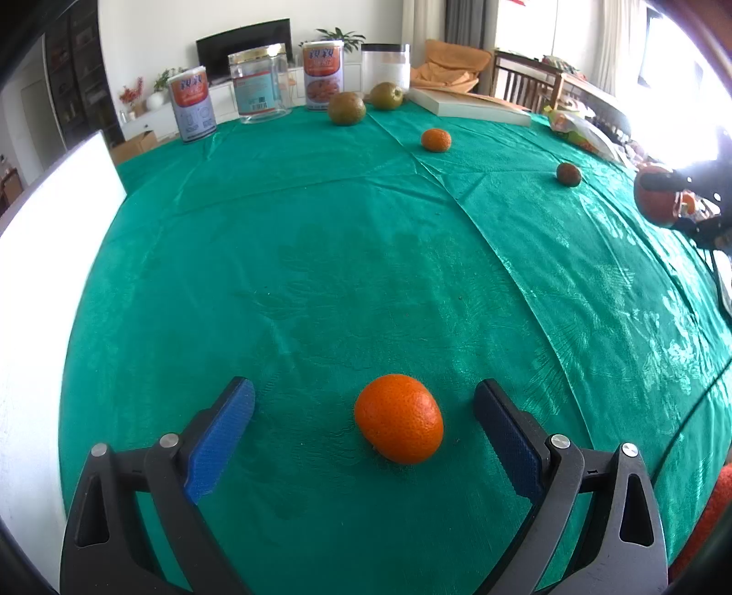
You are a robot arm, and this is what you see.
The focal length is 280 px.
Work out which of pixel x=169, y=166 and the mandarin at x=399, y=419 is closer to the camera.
mandarin at x=399, y=419
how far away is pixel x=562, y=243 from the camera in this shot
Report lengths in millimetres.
177
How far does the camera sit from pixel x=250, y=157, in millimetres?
261
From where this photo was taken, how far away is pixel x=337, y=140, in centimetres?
27.9
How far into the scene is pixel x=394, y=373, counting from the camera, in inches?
4.8
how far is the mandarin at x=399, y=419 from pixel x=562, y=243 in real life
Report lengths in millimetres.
191
